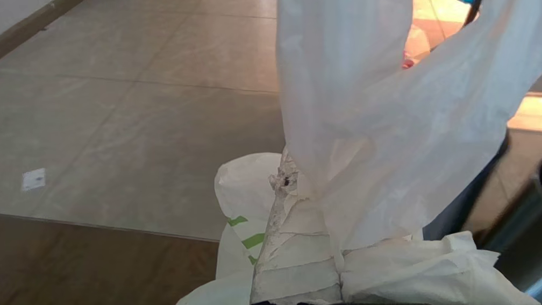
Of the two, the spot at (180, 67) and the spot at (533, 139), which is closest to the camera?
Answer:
spot at (533, 139)
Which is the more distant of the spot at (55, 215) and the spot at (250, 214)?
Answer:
spot at (55, 215)
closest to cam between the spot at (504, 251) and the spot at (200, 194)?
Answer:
spot at (504, 251)
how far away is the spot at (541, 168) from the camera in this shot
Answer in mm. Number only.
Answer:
620
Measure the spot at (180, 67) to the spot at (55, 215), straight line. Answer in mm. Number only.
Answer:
716
